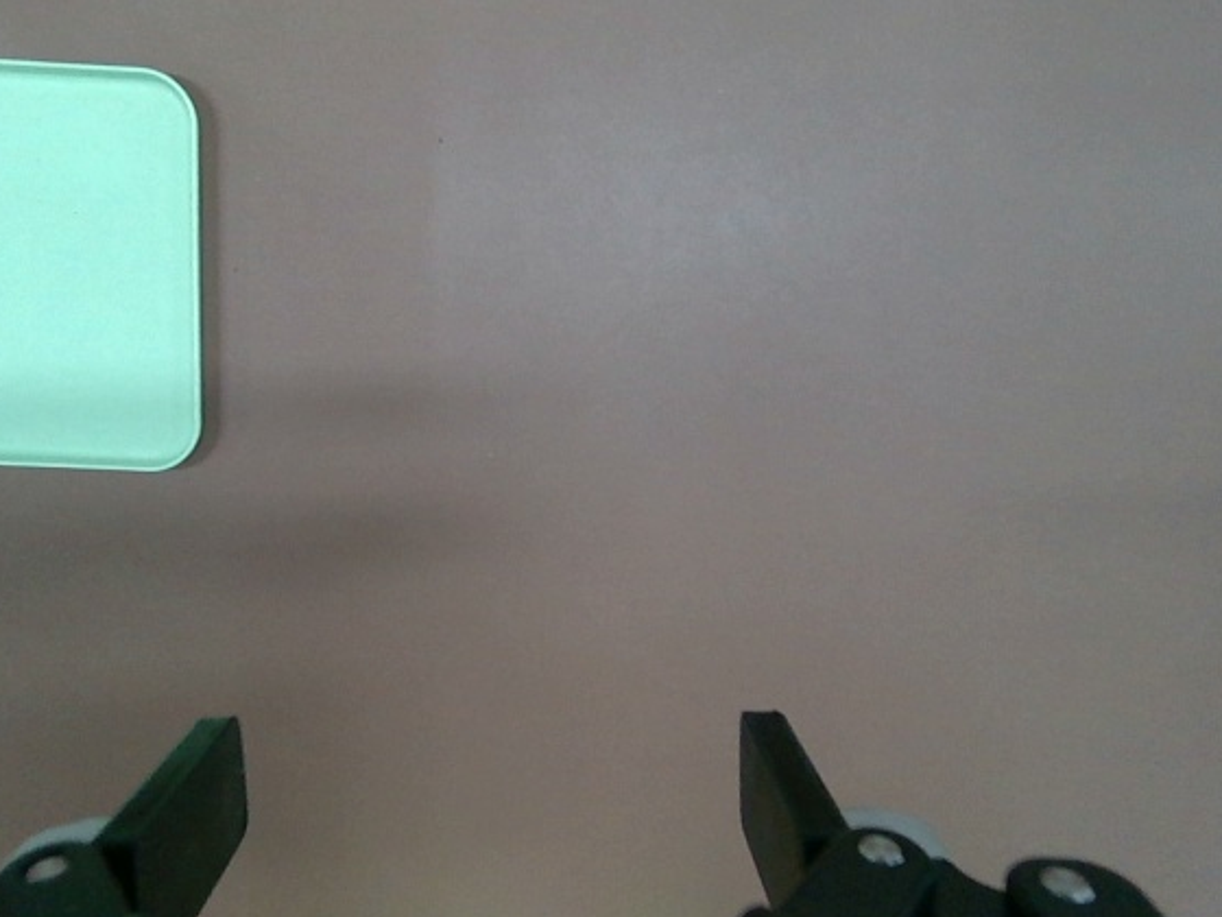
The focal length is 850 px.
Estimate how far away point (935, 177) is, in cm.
57.3
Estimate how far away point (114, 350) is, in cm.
57.2
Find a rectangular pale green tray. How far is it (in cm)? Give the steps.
Location: (22, 195)
Edge pixels: (22, 62), (22, 463)
Size in the image = 463 - 62 = 401 px
Physical size ≈ 26.6 cm
Distance from the camera = focal length * physical size / size in the image = 850 * 26.6 / 401 = 56.4 cm
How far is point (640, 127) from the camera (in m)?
0.563
